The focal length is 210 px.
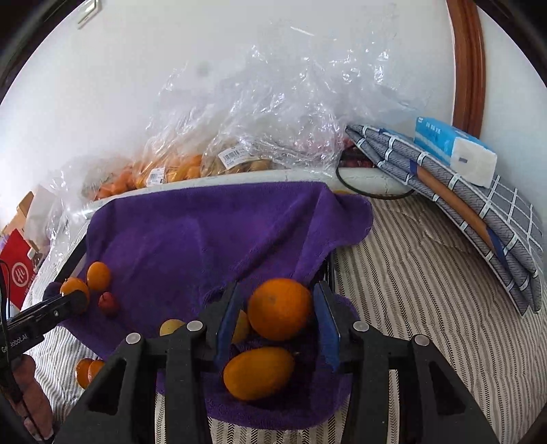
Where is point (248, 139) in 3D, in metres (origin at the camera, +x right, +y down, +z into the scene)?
(-0.040, -0.129, 0.269)

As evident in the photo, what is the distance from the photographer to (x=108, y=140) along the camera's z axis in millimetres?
350

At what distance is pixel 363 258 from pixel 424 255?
6.6cm

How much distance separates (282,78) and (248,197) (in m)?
0.178

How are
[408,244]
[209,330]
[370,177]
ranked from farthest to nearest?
[370,177] → [408,244] → [209,330]

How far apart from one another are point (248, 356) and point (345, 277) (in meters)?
0.102

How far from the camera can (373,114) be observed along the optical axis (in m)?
0.183

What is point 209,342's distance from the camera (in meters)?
0.069

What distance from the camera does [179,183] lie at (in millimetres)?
267

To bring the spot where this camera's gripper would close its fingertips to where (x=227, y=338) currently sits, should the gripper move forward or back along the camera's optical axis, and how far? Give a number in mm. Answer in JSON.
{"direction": "back", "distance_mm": 51}

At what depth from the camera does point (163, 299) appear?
0.164 meters

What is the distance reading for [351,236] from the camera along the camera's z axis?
18.3 cm

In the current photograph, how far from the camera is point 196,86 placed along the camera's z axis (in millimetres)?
291

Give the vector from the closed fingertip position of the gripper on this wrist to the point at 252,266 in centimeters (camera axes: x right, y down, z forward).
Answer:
(-2.1, -0.8, 4.5)

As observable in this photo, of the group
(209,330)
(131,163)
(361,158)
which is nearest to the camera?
(209,330)

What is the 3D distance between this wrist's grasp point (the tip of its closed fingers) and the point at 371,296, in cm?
7.7

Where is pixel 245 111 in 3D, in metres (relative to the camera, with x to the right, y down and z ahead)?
(-0.049, -0.187, 0.286)

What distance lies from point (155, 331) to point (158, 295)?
0.122 ft

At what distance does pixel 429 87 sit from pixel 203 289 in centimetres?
45.3

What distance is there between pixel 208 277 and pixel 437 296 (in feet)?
0.648

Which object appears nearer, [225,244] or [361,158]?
[225,244]

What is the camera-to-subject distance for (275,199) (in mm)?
216

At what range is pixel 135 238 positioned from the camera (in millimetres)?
235

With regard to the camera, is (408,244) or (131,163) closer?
(408,244)

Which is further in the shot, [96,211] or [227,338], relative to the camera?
[96,211]

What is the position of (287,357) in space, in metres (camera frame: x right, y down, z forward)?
(0.006, 0.070, 0.103)

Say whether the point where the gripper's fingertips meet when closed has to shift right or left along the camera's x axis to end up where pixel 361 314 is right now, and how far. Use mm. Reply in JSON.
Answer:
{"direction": "right", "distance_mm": 62}
